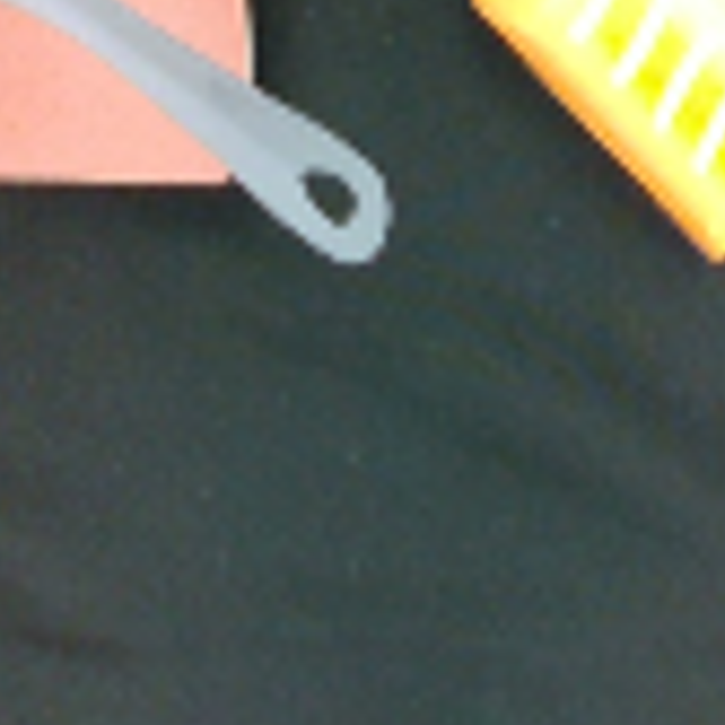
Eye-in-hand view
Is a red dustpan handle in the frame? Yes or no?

No.

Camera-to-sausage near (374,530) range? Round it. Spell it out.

Sausage not found.

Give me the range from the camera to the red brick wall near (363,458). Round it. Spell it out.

Not in view.

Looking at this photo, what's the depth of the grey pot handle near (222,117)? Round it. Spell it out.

Twenty-two centimetres.

